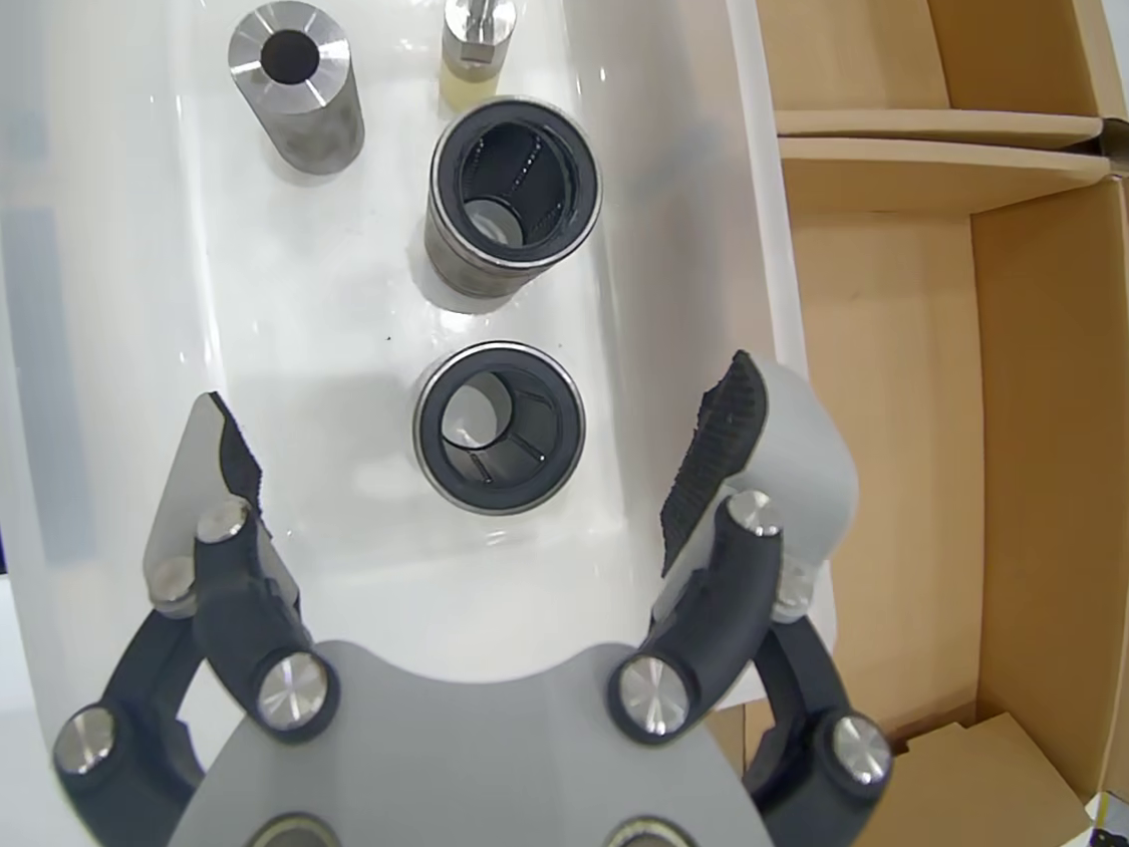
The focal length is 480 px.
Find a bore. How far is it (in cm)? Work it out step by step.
Position in the image: (290, 57)
Endpoints: (270, 77), (309, 37)
Span in the image = √((309 − 270)² + (77 − 37)²) = 56 px
Physical span ≈ 1.8 cm
Depth = focal length × physical span / span in the image = 480 × 1.8 / 56 = 15.4 cm
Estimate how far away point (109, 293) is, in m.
0.187
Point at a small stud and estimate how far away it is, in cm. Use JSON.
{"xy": [472, 39], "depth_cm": 16.4}
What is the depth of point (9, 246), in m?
0.100
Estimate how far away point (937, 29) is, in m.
0.241
